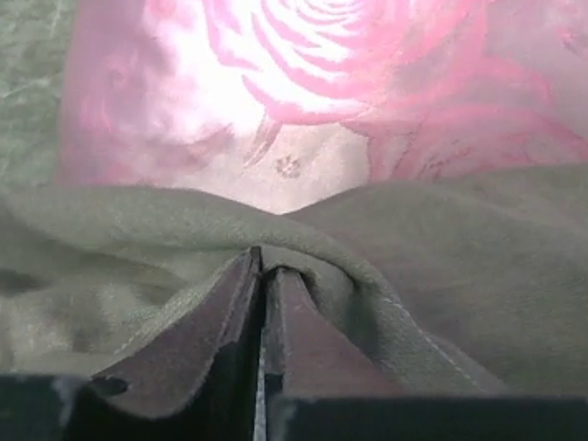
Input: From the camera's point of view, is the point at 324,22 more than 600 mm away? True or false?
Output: False.
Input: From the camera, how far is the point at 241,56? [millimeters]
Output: Around 279 mm.
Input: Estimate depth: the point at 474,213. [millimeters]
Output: Around 191 mm.
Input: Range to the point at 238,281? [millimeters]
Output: Around 124 mm.
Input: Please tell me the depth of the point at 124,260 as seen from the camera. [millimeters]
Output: Around 181 mm.
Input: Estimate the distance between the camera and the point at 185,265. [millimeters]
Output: Around 173 mm.
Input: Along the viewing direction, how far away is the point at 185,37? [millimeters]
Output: Around 284 mm.
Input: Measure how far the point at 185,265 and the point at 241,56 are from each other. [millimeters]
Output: Around 135 mm.
